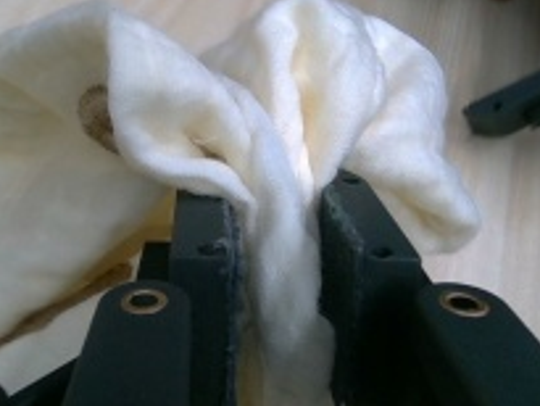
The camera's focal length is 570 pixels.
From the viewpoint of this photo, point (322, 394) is 4 inches away.
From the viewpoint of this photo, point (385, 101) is 5 inches away.
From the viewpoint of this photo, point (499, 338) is 3 inches away.
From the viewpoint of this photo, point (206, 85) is 4 inches away.
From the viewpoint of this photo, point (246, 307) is 4 inches away.
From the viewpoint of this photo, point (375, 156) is 5 inches away.
